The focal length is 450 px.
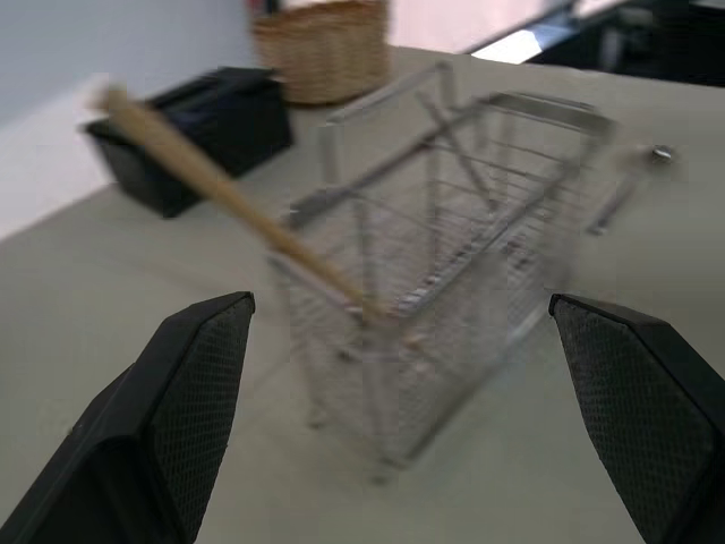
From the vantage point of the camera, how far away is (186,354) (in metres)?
0.068

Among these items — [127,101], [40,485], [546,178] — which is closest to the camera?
[40,485]

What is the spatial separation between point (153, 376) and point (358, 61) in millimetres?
628

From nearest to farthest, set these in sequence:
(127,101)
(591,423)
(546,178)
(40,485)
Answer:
(40,485)
(591,423)
(127,101)
(546,178)

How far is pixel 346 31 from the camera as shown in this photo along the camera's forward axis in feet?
1.921

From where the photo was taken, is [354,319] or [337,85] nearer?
[354,319]

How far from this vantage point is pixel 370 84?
2.089ft

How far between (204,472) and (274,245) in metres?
0.140

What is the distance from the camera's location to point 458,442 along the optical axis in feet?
0.865

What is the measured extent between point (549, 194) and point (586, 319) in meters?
0.155

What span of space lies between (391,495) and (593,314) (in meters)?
0.198

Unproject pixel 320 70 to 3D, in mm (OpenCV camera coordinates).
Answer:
(-57, -278, 603)

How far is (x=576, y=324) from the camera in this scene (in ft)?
0.305

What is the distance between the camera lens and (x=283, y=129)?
547 mm

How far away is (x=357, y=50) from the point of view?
1.979ft

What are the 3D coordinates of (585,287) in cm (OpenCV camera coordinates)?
(16.6, 0.9, 33.3)

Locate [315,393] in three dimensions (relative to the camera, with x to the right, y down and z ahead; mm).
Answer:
(-30, 75, 286)

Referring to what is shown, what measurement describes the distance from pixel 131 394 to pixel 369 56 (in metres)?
0.647

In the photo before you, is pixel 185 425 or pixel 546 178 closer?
pixel 185 425

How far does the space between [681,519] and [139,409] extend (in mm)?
77

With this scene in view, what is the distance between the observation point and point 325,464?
26.2 cm

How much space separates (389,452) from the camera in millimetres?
263

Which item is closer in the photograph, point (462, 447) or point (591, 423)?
point (591, 423)
